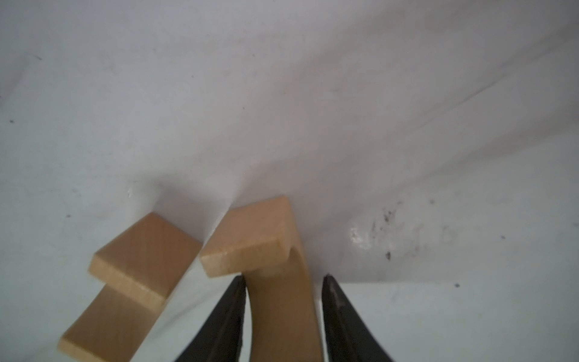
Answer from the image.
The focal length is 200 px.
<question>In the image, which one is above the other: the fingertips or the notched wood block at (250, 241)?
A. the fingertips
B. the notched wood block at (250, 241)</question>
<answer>B.</answer>
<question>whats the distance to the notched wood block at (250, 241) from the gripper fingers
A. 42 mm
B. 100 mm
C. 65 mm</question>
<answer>A.</answer>
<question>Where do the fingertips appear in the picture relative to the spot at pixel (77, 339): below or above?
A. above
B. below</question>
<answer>A.</answer>
